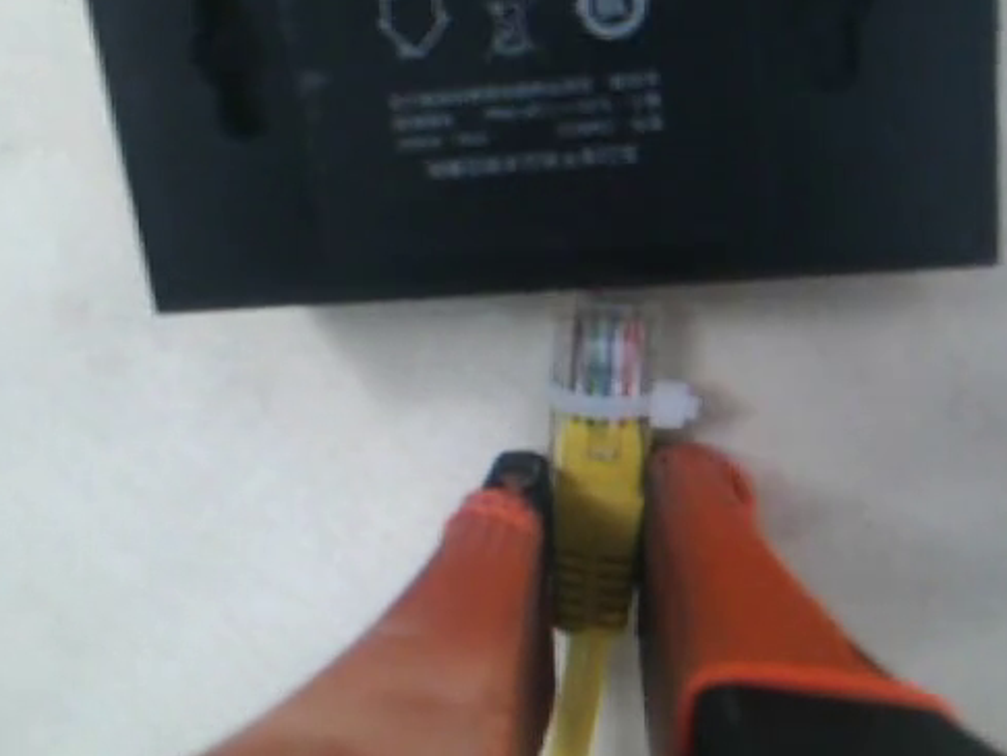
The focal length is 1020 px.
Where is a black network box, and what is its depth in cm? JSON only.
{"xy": [531, 30], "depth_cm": 8.9}
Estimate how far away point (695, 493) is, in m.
0.103
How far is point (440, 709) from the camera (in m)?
0.068
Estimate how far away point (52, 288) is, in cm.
13.1
